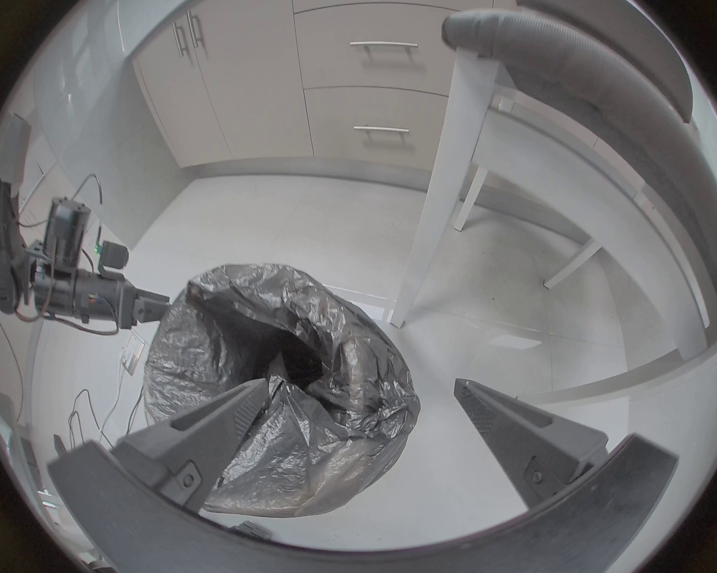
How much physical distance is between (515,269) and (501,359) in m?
0.280

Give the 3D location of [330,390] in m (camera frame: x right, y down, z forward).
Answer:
(-0.024, 0.086, 0.151)

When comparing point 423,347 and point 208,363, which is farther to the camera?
point 423,347

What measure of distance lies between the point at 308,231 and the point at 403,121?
0.411 m

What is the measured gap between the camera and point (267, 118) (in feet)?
1.563

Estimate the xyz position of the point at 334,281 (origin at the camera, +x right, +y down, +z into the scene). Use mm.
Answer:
(-58, -11, 471)

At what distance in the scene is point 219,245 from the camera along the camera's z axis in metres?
0.544

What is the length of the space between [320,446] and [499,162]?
234mm

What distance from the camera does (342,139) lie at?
0.514 meters

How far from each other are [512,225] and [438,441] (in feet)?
2.298

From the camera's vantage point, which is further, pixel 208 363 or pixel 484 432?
pixel 208 363

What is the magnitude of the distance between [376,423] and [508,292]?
19.90 inches

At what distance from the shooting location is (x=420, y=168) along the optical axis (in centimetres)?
54.2

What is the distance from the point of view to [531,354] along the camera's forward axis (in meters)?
0.364

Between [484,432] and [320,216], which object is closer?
[484,432]

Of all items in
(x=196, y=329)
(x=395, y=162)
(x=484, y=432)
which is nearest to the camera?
(x=484, y=432)

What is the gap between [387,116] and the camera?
0.424 meters

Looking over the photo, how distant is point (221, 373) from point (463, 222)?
635 millimetres

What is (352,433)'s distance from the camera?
0.118 m

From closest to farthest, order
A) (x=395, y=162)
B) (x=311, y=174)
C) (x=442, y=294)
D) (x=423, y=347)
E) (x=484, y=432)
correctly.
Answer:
(x=484, y=432)
(x=423, y=347)
(x=442, y=294)
(x=395, y=162)
(x=311, y=174)

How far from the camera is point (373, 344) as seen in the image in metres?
0.159

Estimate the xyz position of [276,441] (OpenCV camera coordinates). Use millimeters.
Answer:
(-73, 139, 140)

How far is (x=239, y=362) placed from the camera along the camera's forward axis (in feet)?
0.697
